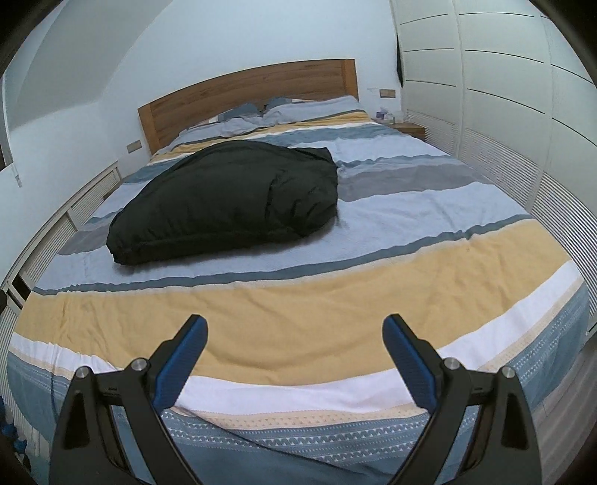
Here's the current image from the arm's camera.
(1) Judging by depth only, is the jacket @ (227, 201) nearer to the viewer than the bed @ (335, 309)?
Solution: no
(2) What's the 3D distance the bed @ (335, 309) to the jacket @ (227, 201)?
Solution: 24.9 centimeters
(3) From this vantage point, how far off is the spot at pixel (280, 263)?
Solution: 38.1 centimeters
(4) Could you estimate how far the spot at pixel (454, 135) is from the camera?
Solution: 116.8 centimeters
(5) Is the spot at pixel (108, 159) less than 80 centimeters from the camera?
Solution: no
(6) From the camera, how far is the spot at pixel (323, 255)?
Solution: 38.4 centimeters
